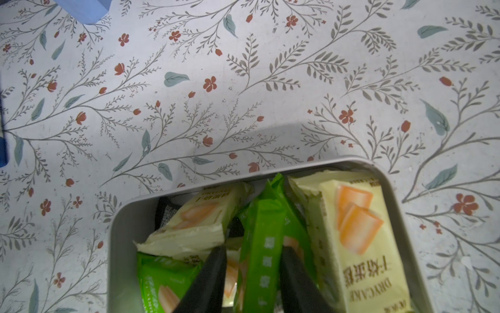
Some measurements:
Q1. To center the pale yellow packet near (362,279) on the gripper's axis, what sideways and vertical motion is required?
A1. 5.6 cm to the right, 0.3 cm down

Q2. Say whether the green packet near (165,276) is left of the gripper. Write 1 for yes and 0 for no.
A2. 1

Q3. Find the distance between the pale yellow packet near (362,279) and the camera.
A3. 8.7 cm

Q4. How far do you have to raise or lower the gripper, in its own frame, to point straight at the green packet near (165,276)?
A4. 3.0 cm down

